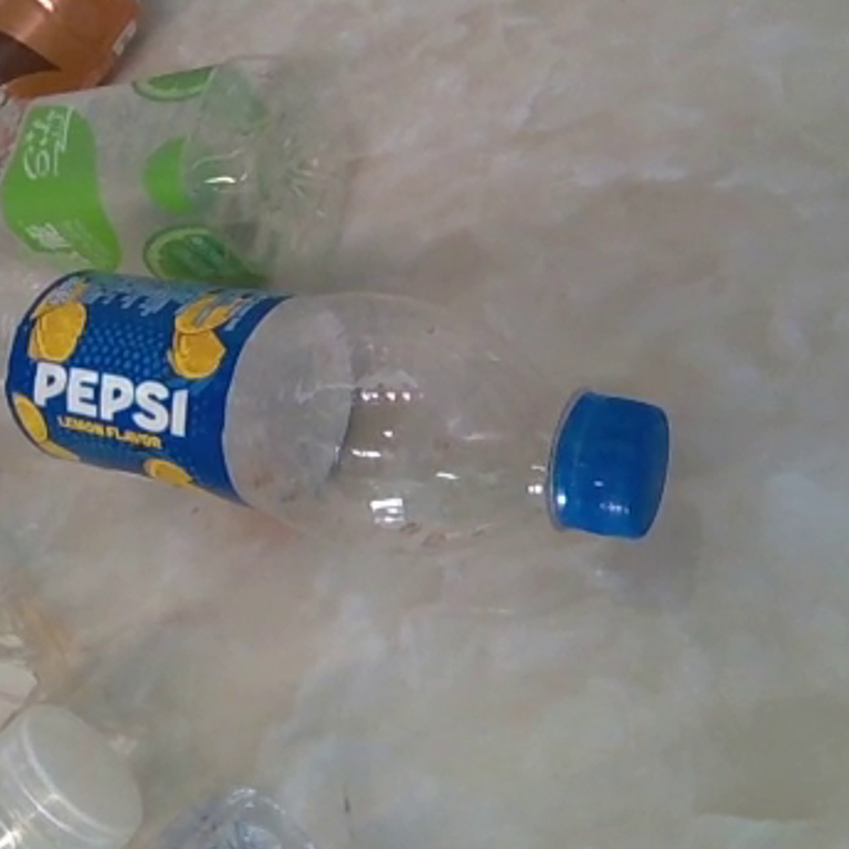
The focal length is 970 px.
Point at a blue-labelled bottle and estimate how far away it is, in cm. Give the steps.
Location: (329, 410)
Opposite edges: (273, 515), (294, 296)
Apparent size = sqrt((294 - 273)^2 + (515 - 296)^2) = 220 px
True size: about 5.4 cm
Distance = focal length * true size / apparent size = 970 * 5.4 / 220 = 23.8 cm
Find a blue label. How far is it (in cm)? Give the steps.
Location: (122, 361)
Opposite edges: (114, 467), (156, 282)
Apparent size = sqrt((156 - 114)^2 + (467 - 282)^2) = 190 px
True size: about 5.0 cm
Distance = focal length * true size / apparent size = 970 * 5.0 / 190 = 25.5 cm
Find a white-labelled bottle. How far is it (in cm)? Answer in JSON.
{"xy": [198, 173], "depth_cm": 27.9}
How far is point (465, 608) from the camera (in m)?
0.244
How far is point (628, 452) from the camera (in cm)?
20.2
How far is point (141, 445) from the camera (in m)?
0.246
